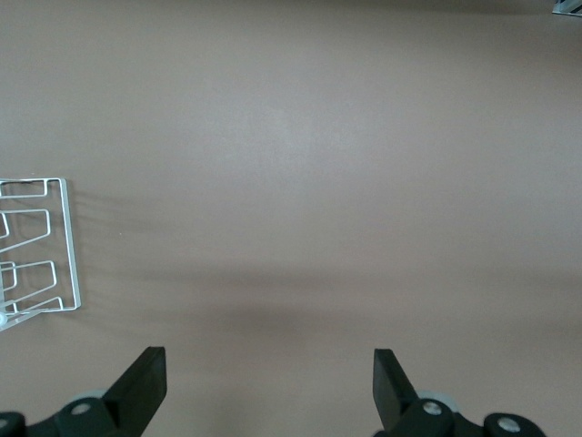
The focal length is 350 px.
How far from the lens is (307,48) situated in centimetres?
58.3

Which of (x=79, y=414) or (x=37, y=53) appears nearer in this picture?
(x=79, y=414)

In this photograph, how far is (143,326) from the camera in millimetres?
625

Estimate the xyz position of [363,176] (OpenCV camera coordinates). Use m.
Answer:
(0.119, -0.079, 0.607)

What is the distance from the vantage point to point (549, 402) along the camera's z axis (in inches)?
25.84

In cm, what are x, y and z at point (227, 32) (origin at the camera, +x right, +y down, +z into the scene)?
(-10.9, -31.3, 57.7)

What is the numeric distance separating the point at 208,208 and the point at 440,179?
0.404 m

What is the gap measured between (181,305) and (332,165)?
0.361 meters

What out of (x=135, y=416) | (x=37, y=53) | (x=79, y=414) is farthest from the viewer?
(x=37, y=53)

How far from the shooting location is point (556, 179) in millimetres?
614

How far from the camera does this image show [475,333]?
64.0cm

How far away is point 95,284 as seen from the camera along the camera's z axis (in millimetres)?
615

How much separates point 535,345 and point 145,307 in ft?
2.335

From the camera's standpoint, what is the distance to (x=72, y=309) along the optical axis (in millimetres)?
616

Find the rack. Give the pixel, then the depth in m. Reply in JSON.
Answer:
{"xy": [36, 247], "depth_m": 0.603}

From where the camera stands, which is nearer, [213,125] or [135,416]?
[135,416]

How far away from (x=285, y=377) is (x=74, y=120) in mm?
576

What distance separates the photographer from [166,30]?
1.885 feet
